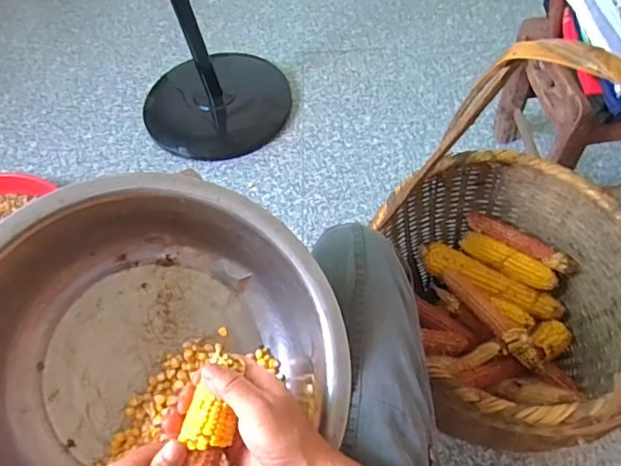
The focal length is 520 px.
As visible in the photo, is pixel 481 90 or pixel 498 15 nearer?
pixel 481 90

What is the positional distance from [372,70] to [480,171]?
0.615 meters

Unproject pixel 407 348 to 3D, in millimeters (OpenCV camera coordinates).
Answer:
(92, 110, 496)

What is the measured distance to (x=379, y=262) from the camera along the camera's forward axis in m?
0.538

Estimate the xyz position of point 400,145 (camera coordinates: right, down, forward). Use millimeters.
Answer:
(206, -199, 1186)

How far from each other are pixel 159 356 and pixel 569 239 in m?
0.647

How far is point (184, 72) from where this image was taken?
1.537 m

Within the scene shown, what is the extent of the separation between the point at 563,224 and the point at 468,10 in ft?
2.822

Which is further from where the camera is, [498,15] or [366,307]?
[498,15]

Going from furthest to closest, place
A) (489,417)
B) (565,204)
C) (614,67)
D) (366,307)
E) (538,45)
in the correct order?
(565,204) > (489,417) > (366,307) > (538,45) > (614,67)

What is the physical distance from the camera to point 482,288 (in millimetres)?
871

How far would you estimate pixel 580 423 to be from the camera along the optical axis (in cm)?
56.6

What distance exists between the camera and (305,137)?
1224 mm

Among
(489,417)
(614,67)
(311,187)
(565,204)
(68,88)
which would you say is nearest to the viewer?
(614,67)

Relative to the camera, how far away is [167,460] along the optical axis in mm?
413

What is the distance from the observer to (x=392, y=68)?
1.334 metres

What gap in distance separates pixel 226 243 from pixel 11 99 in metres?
1.158

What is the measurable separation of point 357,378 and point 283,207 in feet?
2.252

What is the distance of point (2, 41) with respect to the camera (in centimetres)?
150.5

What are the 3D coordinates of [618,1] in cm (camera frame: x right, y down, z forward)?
(41.3, -31.1, 70.0)

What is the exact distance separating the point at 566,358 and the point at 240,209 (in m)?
0.651

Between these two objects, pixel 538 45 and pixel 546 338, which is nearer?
pixel 538 45

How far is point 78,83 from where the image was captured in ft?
4.560
